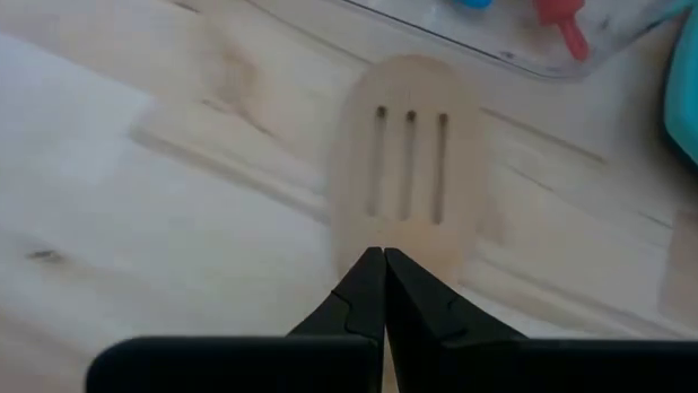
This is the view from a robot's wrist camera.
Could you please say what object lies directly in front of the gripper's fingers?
A wooden spatula
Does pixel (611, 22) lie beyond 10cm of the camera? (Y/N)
Y
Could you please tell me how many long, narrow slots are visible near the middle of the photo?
There are three slots.
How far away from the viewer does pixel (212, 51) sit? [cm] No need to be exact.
16cm
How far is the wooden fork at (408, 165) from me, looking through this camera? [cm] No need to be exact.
15cm
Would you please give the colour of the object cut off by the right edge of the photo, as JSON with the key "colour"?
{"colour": "teal"}
